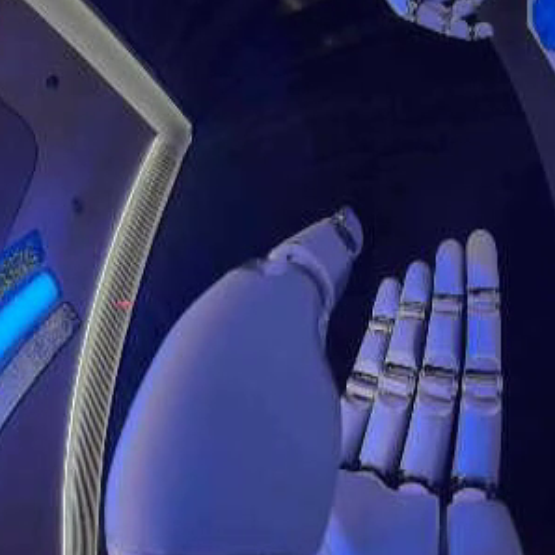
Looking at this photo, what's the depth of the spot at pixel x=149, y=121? 148.8 centimetres
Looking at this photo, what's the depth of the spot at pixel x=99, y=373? 121.5 centimetres
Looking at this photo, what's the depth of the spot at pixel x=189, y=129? 171.4 centimetres
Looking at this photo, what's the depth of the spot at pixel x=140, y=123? 146.1 centimetres
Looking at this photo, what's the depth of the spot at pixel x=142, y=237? 147.2 centimetres
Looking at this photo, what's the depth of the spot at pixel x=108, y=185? 132.2 centimetres
